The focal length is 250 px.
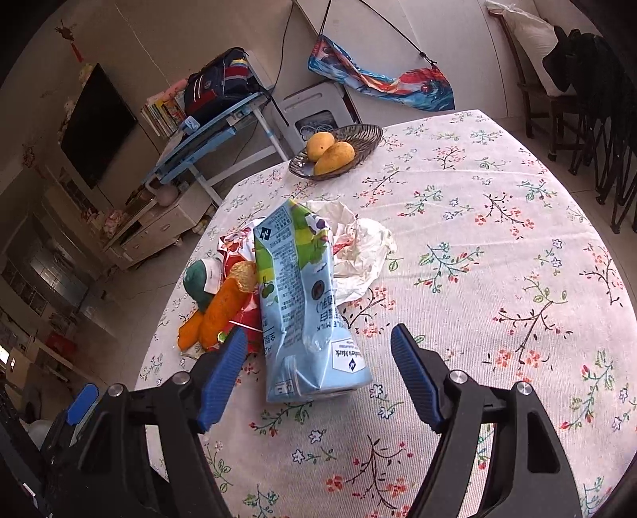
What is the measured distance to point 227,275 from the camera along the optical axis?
213 mm

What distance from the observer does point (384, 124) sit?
1.00 meters

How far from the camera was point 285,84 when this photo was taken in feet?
3.51

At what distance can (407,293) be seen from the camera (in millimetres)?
162

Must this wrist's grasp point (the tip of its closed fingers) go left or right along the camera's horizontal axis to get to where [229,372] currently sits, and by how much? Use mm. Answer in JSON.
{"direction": "left", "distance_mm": 36}

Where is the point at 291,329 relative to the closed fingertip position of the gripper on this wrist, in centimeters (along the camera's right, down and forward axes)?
(-1.6, -0.2, 0.2)

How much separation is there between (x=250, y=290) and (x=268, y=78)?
4.528 feet

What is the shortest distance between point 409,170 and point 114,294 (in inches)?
118.74

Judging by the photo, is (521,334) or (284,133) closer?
(521,334)

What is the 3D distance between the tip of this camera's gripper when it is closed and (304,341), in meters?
0.02

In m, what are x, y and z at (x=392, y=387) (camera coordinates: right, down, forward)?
(0.043, 0.069, 0.126)

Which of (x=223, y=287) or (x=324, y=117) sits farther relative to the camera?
(x=324, y=117)

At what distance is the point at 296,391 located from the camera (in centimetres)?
10.2

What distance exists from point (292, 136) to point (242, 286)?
115.0 cm

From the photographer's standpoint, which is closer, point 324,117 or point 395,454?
point 395,454

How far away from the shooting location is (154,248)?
1.72 m

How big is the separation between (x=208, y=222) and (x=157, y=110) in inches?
34.80

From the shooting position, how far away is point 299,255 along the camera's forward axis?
15.3cm

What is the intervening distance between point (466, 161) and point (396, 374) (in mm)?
230

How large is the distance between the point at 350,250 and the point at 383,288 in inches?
1.45

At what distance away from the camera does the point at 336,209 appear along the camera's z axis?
0.626 ft

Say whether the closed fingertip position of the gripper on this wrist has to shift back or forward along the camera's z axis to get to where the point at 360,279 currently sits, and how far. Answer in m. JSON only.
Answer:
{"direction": "forward", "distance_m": 0.041}

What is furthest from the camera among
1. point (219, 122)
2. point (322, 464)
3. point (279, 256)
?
point (219, 122)

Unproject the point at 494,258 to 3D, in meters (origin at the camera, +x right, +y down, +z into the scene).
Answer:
(0.124, -0.006, 0.141)

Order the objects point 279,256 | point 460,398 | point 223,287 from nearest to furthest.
point 460,398 < point 279,256 < point 223,287

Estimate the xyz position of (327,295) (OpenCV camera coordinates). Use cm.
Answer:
(0.4, 1.4, 12.1)

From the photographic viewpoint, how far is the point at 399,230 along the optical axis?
202 millimetres
